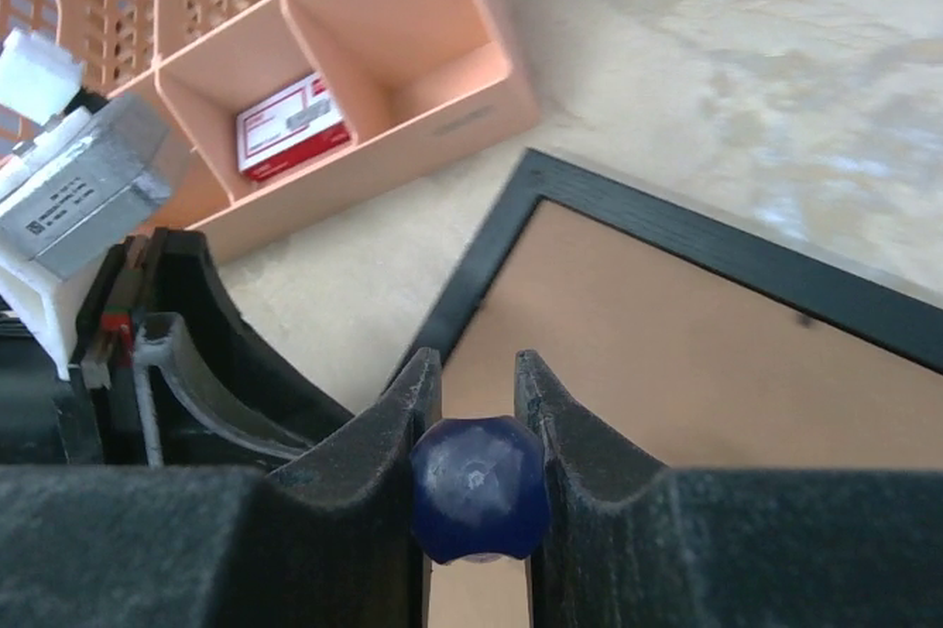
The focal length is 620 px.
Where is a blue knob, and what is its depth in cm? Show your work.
Location: (480, 504)
Edges: (476, 419), (483, 557)
Size in pixels = √((483 − 476)² + (557 − 419)²) = 138 px
True size ≈ 2.0 cm
Depth = focal length × true size / size in pixels = 620 × 2.0 / 138 = 9.0 cm
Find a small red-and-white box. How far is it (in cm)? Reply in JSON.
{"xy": [292, 127], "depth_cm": 31.9}
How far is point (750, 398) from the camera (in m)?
0.22
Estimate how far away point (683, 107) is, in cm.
27.8
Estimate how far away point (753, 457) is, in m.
0.21
